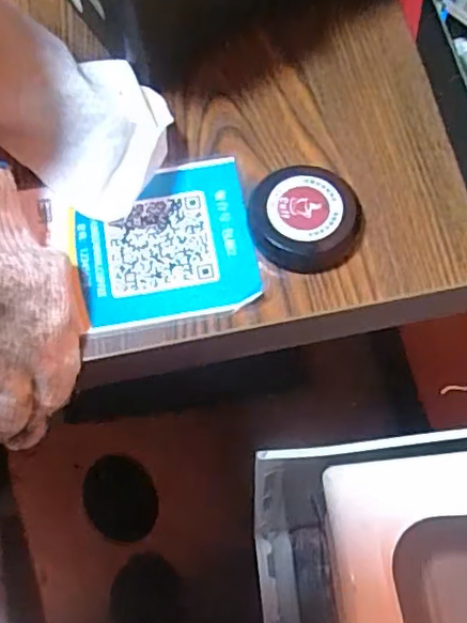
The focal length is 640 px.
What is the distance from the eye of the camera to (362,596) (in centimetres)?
34.6

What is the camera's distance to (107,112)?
34.9 cm

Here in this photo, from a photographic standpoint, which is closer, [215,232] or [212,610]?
[215,232]

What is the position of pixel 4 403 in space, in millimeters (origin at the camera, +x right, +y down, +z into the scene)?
(-103, 42, 286)

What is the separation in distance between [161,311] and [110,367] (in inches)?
1.50

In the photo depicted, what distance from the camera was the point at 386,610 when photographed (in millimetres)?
340

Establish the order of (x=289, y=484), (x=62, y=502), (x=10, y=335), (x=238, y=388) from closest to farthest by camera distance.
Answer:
(x=10, y=335)
(x=289, y=484)
(x=62, y=502)
(x=238, y=388)

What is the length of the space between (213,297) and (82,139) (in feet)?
0.37

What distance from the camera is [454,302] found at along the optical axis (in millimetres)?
325

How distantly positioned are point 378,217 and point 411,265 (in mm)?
32

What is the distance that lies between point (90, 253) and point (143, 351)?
0.202ft

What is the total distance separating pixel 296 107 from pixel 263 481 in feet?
1.38

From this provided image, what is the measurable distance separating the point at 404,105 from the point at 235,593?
663mm

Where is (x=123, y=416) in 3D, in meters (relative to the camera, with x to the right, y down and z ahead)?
(-0.147, 0.143, 0.849)

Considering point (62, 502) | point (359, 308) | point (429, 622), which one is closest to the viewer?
point (359, 308)

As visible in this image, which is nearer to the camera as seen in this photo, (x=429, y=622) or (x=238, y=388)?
(x=429, y=622)

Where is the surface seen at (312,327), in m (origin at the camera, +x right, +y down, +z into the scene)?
(0.041, 0.009, 0.327)

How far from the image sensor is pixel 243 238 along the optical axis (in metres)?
0.33

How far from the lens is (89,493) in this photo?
2.615 ft

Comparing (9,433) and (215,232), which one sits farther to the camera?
(215,232)

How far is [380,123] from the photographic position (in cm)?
35.7

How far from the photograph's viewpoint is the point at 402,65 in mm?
370

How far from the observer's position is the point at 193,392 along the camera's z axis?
87.9 centimetres
